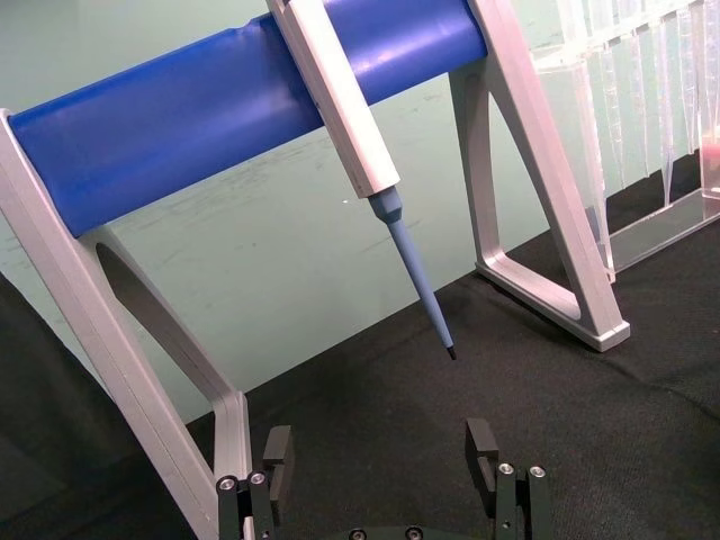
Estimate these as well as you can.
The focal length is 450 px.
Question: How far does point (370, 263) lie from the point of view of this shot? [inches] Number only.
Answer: 29.0

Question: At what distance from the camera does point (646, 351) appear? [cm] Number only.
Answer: 28.6

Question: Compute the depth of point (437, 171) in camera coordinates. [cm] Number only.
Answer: 72.6

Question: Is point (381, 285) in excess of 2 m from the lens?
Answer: No

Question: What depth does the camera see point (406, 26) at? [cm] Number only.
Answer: 24.0

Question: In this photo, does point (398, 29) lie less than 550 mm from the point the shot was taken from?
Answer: Yes

